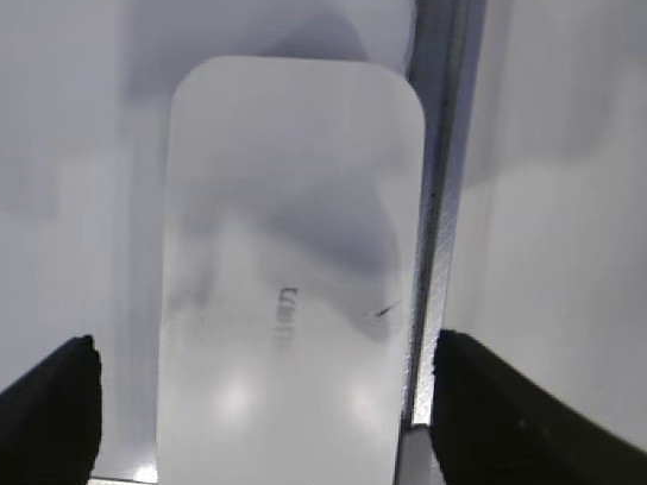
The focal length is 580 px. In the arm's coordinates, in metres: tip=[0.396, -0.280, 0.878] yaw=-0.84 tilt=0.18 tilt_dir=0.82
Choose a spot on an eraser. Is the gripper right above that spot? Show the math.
Eraser: pixel (291, 259)
Where the gripper would land: (263, 330)
Offset right in the image ≈ 0.008 m
Offset up in the image ≈ 0.017 m
Image right, in the arm's axes = (cos(yaw), sin(yaw)) = (cos(-0.84), sin(-0.84)) = (0.667, -0.745)
Image up, in the arm's axes = (-sin(yaw), cos(yaw)) = (0.745, 0.667)
Move = offset right · image right + offset up · image up = 0.008 · (0.667, -0.745) + 0.017 · (0.745, 0.667) = (0.018, 0.005) m
Target = tip + move = (0.396, -0.280) + (0.018, 0.005) = (0.414, -0.275) m
Distance to move = √(0.018² + 0.005²) = 0.019 m
Lined up (within 0.02 m)? 0.019 < 0.02, so yes
